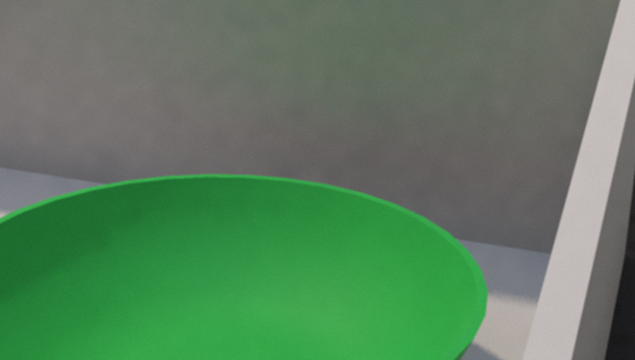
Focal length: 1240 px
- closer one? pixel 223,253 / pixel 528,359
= pixel 528,359
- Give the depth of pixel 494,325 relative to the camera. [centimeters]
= 44.6
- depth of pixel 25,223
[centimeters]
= 41.9
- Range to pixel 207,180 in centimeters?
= 45.1
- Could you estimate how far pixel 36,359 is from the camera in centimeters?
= 39.3
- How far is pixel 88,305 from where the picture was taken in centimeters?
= 42.2
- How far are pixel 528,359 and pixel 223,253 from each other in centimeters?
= 20.2
